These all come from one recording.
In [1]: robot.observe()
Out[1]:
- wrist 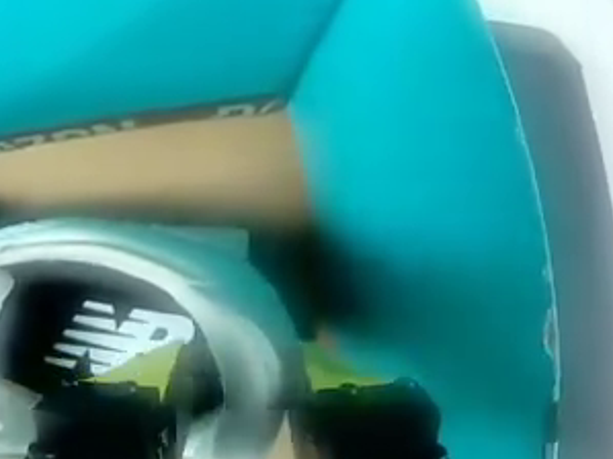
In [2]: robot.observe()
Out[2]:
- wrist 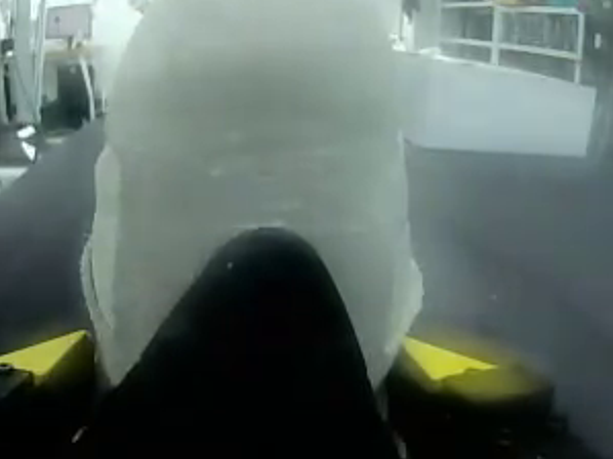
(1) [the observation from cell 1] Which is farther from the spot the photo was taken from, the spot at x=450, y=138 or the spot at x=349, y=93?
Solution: spot at x=349, y=93
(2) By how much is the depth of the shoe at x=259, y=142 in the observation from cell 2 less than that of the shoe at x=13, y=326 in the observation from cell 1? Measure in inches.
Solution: 2.5
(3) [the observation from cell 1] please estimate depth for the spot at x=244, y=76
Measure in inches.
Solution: 6.5
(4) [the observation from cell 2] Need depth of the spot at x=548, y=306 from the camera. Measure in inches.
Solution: 7.5
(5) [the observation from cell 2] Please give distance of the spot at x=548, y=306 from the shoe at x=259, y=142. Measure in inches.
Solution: 7.1
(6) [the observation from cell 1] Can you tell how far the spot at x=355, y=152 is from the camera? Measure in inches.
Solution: 5.7
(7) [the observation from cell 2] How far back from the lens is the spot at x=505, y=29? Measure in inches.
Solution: 139.4
